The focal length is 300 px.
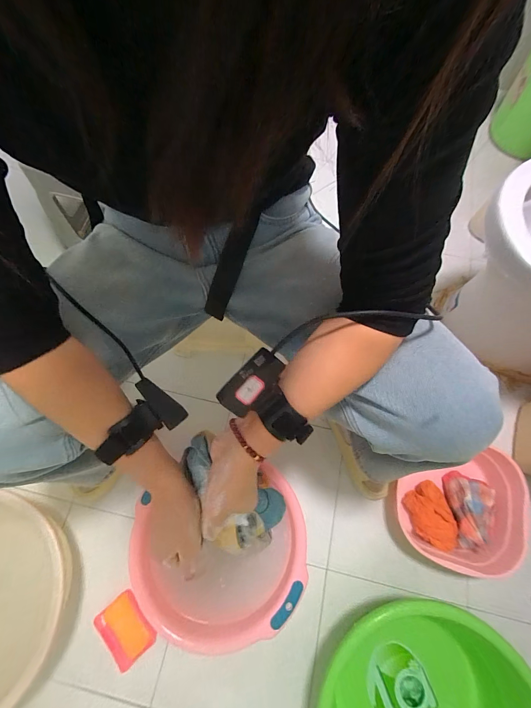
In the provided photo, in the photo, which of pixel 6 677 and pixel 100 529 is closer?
pixel 6 677

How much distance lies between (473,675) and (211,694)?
52.3 cm

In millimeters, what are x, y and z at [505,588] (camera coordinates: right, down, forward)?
(532, 519, 655)

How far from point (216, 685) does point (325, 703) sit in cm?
24.1

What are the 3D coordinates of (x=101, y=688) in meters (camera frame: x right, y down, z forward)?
(-0.340, 0.693, 0.614)

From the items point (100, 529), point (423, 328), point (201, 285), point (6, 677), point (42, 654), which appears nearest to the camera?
point (423, 328)

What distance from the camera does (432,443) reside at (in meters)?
0.296

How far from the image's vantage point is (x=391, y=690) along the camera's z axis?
0.595 meters

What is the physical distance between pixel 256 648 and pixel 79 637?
0.397 meters

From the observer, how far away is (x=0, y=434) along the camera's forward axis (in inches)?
11.78

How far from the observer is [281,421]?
296 millimetres

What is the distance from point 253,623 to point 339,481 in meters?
0.327

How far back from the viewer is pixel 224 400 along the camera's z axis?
288 mm

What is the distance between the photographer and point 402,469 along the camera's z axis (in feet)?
1.609

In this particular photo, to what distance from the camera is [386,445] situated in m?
0.336

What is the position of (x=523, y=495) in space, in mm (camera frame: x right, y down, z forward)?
(548, 300, 627)

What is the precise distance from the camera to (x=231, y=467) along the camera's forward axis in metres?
0.305

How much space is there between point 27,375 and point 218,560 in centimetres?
52.5

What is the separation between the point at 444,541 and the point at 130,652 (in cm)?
67.9

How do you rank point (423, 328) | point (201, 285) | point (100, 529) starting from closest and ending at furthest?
point (423, 328), point (201, 285), point (100, 529)

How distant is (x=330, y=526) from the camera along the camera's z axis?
27.41 inches

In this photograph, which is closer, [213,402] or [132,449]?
[132,449]

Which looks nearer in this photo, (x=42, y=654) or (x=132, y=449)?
(x=132, y=449)
